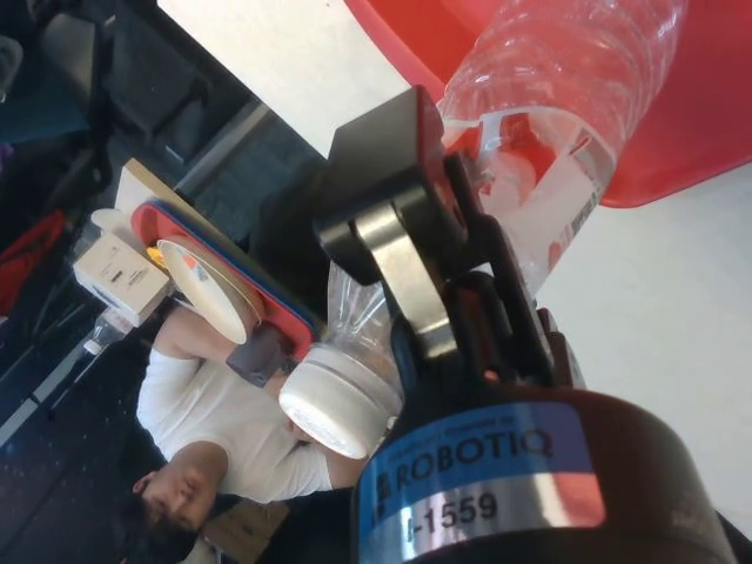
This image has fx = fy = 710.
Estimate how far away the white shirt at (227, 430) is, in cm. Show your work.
Real size ≈ 53.1 cm
Endpoints: (144, 381), (327, 489)
Size in pixels = √((327 − 144)² + (489 − 381)²) = 212 px
Distance from the camera = focal length × real size / size in pixels = 710 × 53.1 / 212 = 177.8 cm
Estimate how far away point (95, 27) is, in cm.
193.7
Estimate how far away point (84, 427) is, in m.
3.70
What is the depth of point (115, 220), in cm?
132.6
